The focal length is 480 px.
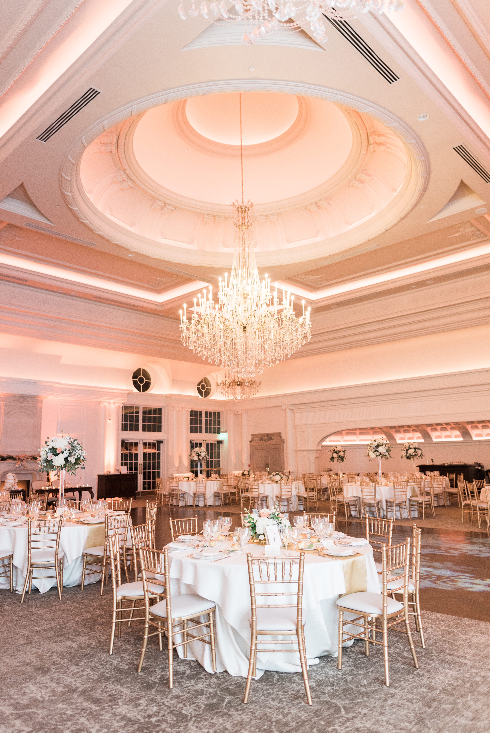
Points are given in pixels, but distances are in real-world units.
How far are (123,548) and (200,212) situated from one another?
6.76m

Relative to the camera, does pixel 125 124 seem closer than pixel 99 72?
No

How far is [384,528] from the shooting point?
7008 mm

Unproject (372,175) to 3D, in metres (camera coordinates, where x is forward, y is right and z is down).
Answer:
(8.78, 2.32, -3.49)

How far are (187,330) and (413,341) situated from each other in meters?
7.30

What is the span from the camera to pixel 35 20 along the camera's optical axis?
468 centimetres

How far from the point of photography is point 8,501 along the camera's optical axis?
9281 millimetres

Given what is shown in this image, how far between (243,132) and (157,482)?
1270cm

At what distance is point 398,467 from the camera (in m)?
18.3

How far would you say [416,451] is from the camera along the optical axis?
50.9 feet

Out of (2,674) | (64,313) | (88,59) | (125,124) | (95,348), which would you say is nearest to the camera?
(2,674)

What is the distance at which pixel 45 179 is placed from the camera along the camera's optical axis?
7.02 m

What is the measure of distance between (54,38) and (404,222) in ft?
20.2

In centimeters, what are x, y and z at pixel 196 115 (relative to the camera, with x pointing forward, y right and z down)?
(798, -81, -416)

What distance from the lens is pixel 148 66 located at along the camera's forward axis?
5023 mm

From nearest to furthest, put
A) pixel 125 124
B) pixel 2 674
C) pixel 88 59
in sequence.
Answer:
pixel 2 674 → pixel 88 59 → pixel 125 124

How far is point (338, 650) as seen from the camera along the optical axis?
389 cm

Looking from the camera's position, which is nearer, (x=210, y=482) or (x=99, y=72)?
(x=99, y=72)

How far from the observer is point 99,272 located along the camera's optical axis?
11773mm

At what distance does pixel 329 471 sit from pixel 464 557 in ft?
34.8

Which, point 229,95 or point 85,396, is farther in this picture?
point 85,396

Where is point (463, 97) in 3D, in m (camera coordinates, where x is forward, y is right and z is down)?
(5.86, 2.66, -3.27)

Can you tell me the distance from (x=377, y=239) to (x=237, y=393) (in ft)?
16.3
